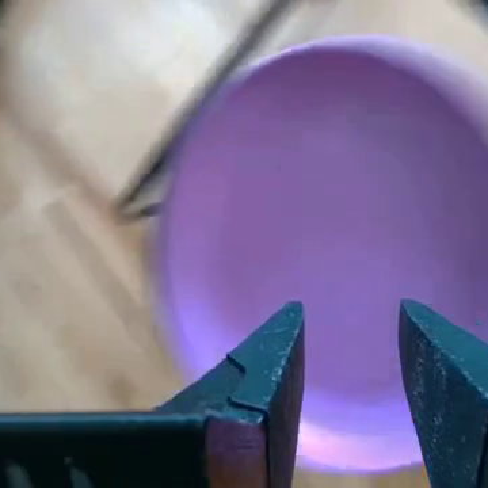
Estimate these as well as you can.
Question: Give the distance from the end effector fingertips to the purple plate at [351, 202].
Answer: About 4.6 in.

